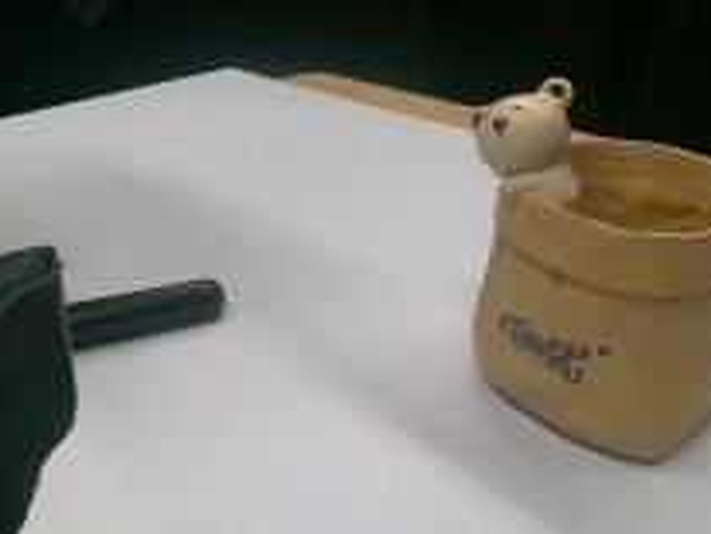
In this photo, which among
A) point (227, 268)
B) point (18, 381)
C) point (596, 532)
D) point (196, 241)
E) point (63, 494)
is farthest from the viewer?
point (196, 241)

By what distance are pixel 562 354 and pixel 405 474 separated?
0.195 ft

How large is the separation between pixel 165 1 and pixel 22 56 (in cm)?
28.6

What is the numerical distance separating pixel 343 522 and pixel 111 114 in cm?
47.5

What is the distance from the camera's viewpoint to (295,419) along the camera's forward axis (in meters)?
0.25

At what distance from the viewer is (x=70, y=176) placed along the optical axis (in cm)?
47.6

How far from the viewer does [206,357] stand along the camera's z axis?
289 millimetres

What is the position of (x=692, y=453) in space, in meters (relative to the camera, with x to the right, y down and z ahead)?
(0.103, 0.057, 0.229)

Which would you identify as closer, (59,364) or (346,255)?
(59,364)

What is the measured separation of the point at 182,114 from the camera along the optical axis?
58.7 cm

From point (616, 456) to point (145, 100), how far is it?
520 millimetres

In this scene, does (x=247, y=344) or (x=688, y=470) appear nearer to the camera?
(x=688, y=470)

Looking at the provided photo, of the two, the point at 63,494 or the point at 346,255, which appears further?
the point at 346,255

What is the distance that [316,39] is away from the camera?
5.006 feet

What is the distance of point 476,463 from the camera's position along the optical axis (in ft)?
0.76

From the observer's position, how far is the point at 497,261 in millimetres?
238

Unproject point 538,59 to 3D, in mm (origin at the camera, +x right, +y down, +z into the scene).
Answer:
(403, -456, 1604)

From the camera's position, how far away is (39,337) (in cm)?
8.2

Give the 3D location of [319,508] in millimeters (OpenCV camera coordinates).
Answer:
(-10, 69, 219)

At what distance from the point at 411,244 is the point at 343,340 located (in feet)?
0.29

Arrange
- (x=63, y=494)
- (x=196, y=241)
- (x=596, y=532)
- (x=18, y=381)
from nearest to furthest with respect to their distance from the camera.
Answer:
(x=18, y=381) < (x=596, y=532) < (x=63, y=494) < (x=196, y=241)

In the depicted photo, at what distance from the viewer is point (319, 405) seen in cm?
26.0

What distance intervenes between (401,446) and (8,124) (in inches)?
18.88
